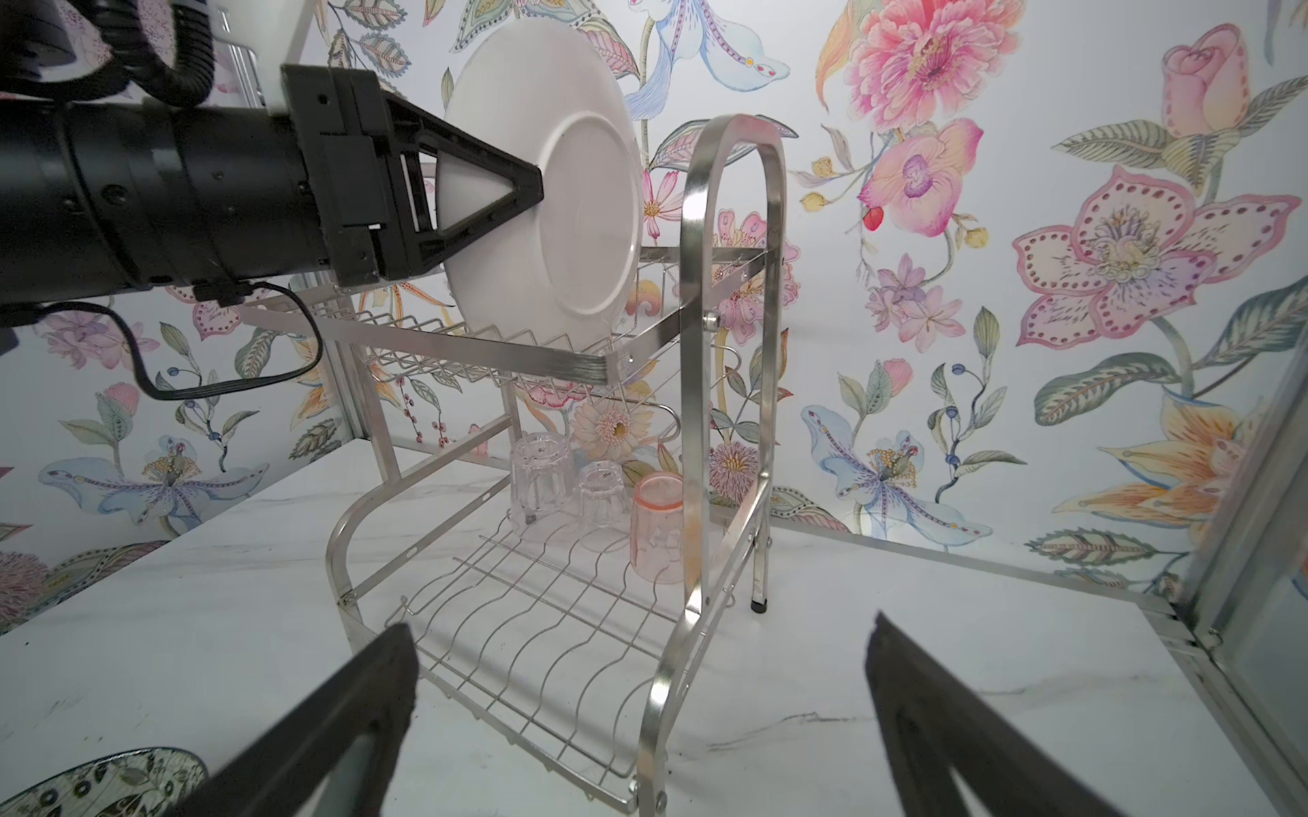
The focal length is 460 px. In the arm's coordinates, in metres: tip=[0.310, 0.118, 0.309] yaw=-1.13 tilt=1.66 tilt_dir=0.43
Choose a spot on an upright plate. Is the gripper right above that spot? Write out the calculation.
Upright plate: at (552, 198)
Spot straight below the gripper: below the picture
Error right in the picture ≈ -0.038 m
Error up in the picture ≈ 0.199 m
Picture right, in the arm's axes = (cos(yaw), sin(yaw)) = (cos(-1.13), sin(-1.13)) = (0.427, -0.904)
Picture up, in the arm's axes = (-sin(yaw), cos(yaw)) = (0.904, 0.427)
Move = error right · picture right + error up · picture up = -0.038 · (0.427, -0.904) + 0.199 · (0.904, 0.427) = (0.164, 0.119) m
Target = tip + move = (0.310, 0.118) + (0.164, 0.119) = (0.474, 0.237) m
Distance to move = √(0.164² + 0.119²) = 0.203 m
Lined up (within 0.02 m)? 0.203 ≥ 0.02, so no
